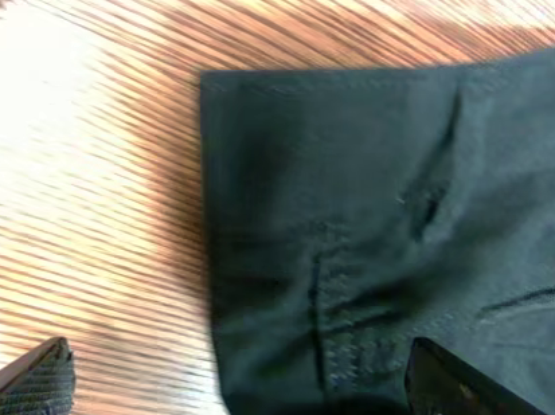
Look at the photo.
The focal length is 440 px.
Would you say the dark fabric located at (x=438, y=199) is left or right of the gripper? Right.
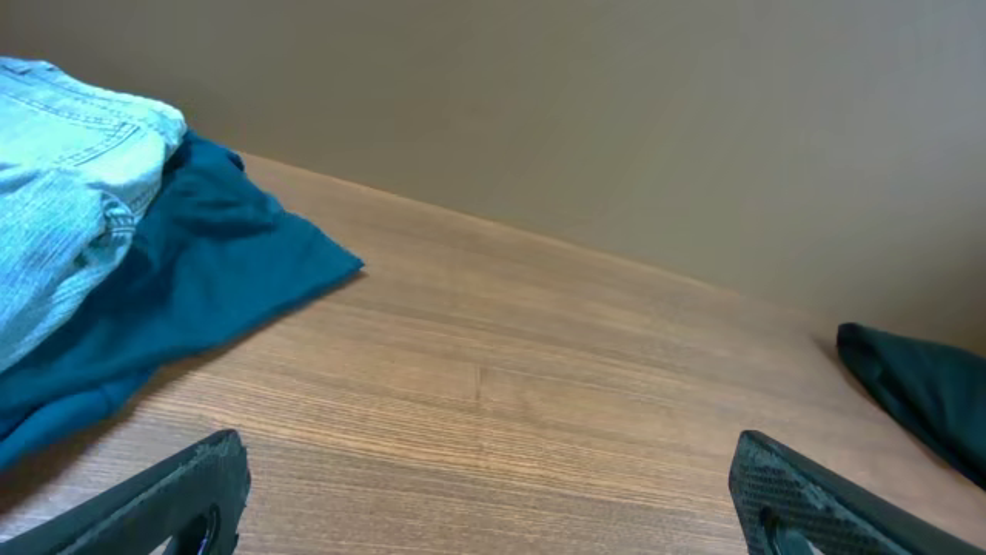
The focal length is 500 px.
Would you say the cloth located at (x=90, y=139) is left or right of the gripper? Left.
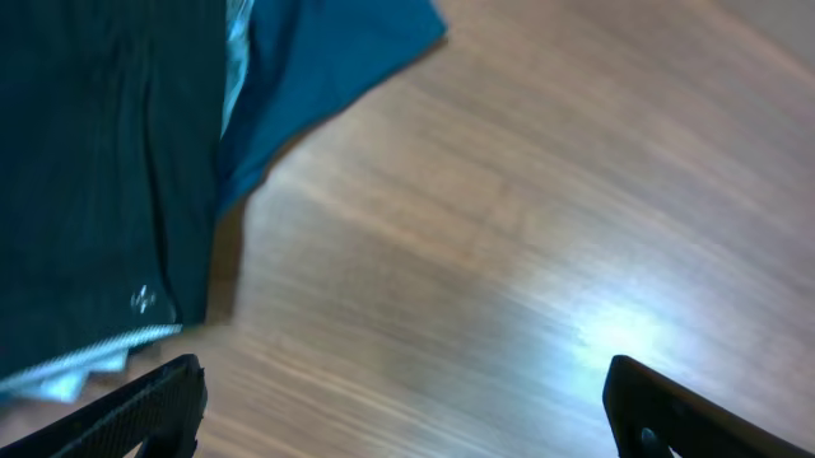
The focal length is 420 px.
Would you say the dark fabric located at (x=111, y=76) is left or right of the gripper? Left.
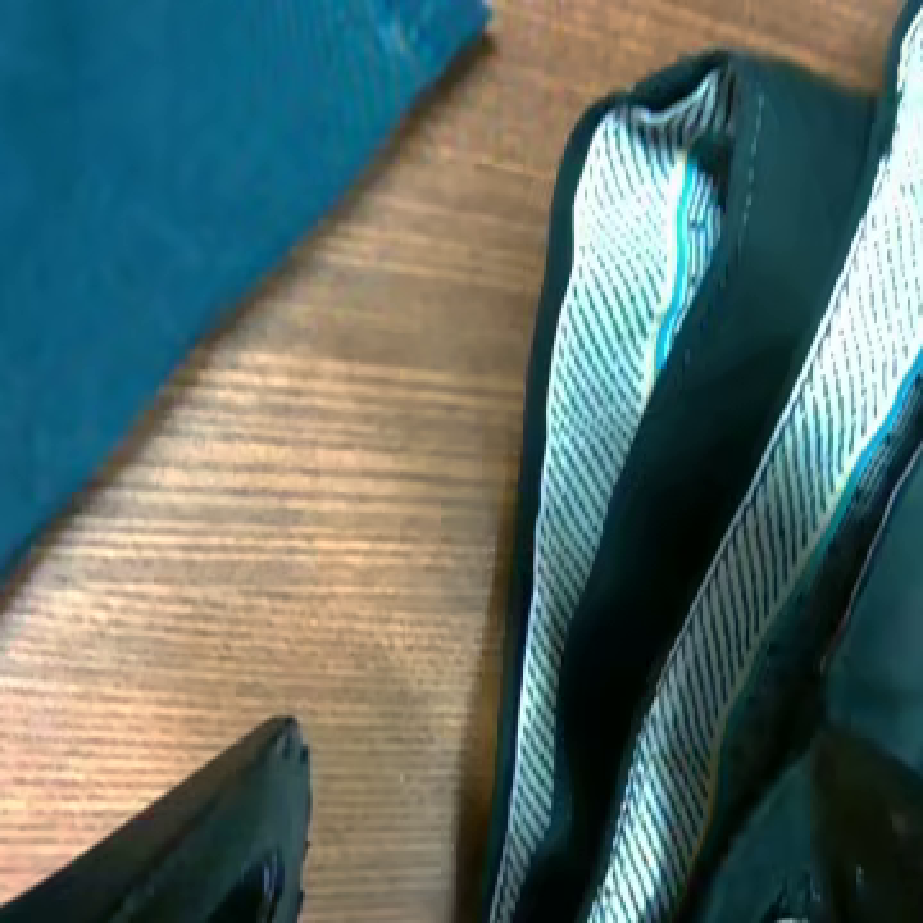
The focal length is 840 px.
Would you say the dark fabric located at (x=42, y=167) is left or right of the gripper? Left.
